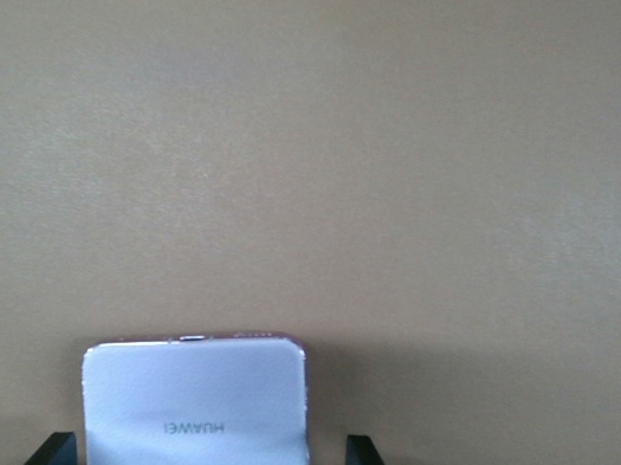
viewer distance to the pale lavender-white phone at pixel (x=195, y=450):
15.0 cm
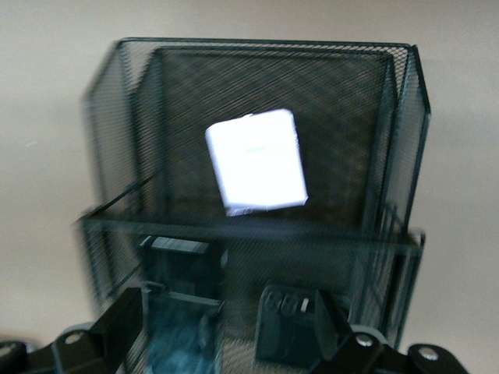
viewer distance to the white phone at pixel (x=256, y=160):
27.7 cm
